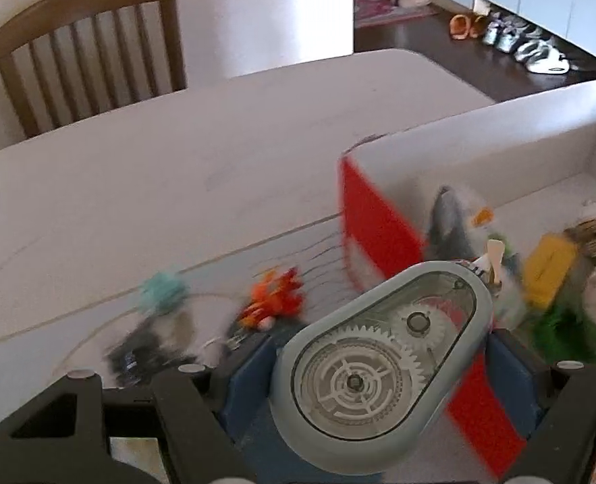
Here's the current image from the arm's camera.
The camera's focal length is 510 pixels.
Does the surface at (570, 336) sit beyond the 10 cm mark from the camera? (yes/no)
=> yes
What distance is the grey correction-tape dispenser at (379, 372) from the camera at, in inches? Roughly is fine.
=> 6
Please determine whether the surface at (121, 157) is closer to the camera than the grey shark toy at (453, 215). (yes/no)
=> no
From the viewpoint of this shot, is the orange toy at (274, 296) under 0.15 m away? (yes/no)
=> no
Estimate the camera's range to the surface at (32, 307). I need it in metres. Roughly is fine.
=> 0.39
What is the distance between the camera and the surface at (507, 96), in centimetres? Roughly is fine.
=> 199
